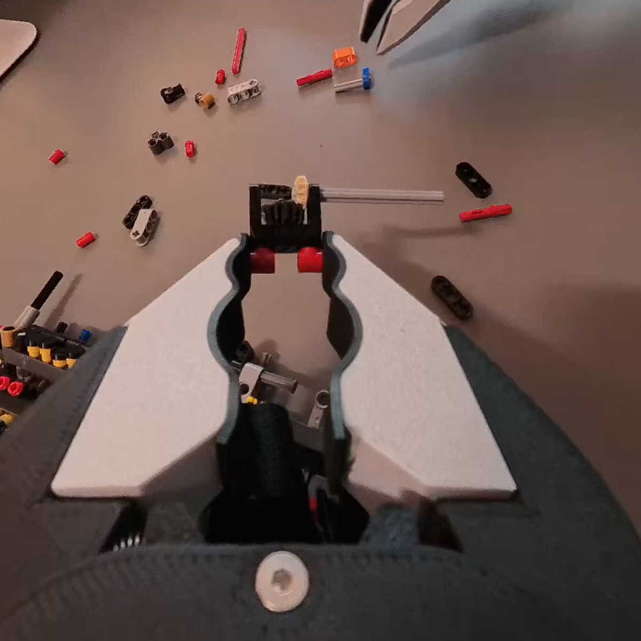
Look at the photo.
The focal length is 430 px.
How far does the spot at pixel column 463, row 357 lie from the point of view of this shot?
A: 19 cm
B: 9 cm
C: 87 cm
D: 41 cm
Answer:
B
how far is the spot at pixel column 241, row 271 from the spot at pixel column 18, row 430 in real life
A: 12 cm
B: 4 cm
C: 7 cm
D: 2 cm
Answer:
C
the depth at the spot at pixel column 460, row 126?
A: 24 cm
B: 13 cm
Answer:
A
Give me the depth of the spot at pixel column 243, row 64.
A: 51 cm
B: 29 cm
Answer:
B
